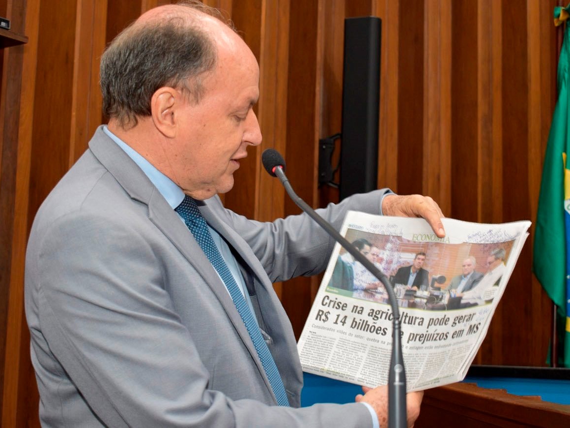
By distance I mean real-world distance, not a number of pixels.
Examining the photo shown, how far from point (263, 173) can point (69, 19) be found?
1006 mm

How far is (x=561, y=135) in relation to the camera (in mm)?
3177

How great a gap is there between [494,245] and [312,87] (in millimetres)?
1902

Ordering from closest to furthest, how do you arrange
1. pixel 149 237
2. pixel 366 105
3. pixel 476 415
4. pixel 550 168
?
pixel 149 237, pixel 476 415, pixel 366 105, pixel 550 168

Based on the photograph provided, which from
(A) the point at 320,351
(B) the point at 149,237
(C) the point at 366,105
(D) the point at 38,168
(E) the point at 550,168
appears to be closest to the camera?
(B) the point at 149,237

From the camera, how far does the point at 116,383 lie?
90 cm

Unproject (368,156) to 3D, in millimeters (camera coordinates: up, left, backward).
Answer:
(231, -335, -2513)

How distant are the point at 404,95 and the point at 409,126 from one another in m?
0.16

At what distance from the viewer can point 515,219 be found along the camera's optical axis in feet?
11.1

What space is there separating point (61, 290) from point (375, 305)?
1.86ft

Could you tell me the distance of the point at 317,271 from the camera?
5.54ft

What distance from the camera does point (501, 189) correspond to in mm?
3396

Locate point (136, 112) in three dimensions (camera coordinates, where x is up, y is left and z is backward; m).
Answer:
(0.19, 0.27, -1.16)

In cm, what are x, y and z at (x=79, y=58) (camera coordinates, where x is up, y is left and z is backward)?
(51, 68, -208)

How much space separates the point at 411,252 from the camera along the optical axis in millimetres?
1217

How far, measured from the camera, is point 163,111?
3.74ft

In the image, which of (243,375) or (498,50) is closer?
(243,375)

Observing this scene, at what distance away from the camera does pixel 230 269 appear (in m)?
1.31

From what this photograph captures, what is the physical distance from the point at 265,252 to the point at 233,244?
0.27m

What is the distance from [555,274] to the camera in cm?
312

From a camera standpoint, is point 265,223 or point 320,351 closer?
point 320,351

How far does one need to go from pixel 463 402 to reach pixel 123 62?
3.73ft

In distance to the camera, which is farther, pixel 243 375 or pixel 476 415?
pixel 476 415
